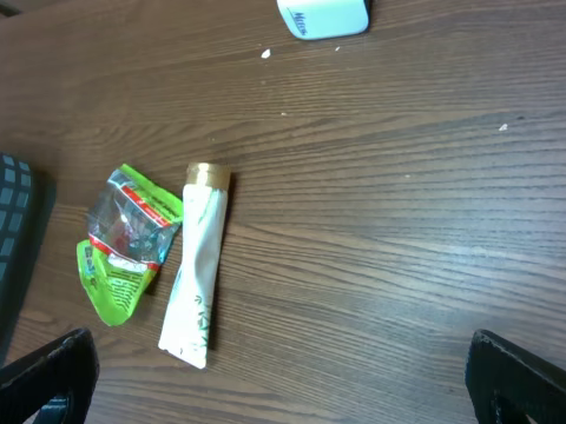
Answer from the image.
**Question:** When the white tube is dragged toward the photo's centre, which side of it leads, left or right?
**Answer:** right

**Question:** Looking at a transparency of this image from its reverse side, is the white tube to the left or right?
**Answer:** right

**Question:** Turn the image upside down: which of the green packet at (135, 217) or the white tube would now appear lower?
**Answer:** the green packet

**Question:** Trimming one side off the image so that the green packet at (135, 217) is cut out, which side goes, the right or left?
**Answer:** left

